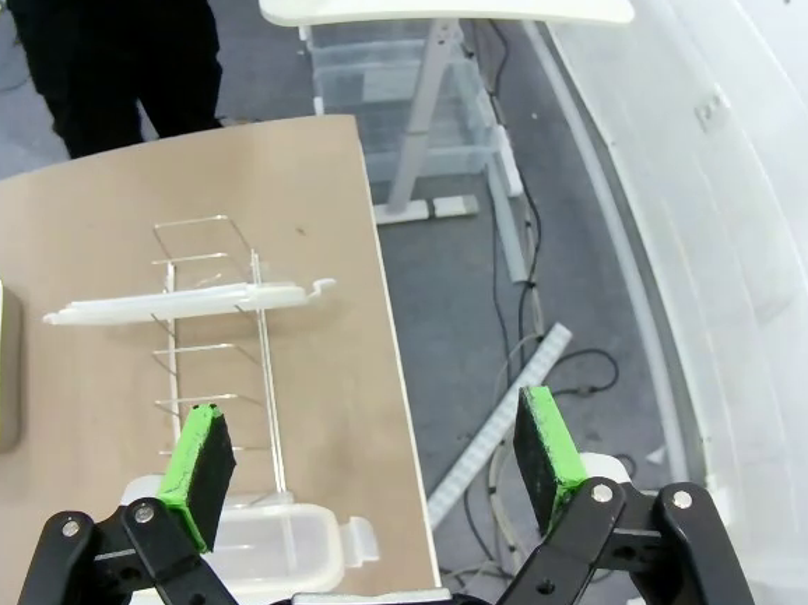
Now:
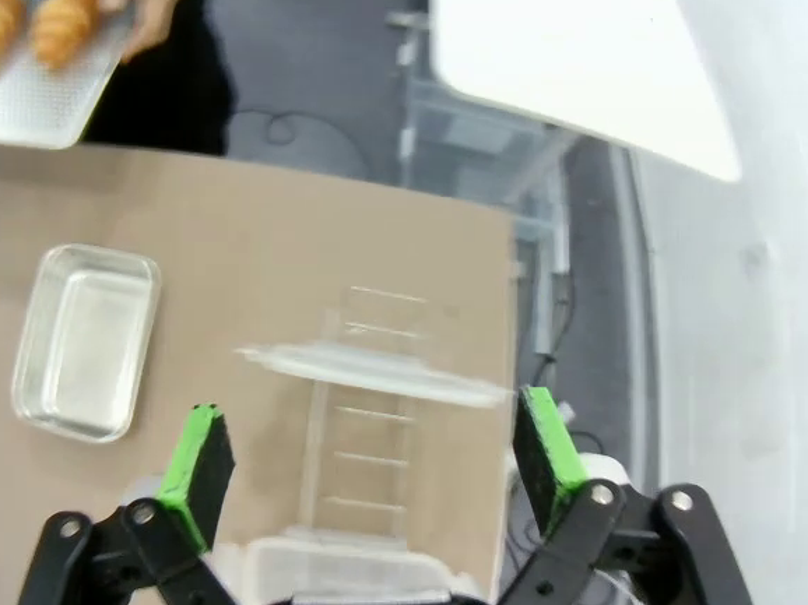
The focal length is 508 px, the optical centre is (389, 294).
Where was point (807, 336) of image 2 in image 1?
[786, 174]
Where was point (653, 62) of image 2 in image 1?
out of view
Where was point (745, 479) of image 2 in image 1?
[772, 347]
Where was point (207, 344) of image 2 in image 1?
[63, 333]
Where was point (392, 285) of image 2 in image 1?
[226, 222]
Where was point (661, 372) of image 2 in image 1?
[655, 263]
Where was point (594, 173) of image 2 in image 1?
[526, 88]
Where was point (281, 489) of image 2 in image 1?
[153, 459]
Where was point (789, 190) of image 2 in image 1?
[717, 33]
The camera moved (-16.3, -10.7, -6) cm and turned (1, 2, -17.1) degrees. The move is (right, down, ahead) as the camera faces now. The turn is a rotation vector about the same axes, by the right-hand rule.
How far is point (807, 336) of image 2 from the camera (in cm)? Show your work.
Same point in image 1: (786, 174)
Lens distortion: too large to triangulate
Estimated depth ≈ 114.6 cm
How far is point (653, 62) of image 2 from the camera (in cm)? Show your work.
Same point in image 1: out of view, so can't triangulate
Estimated depth ≈ 92.1 cm
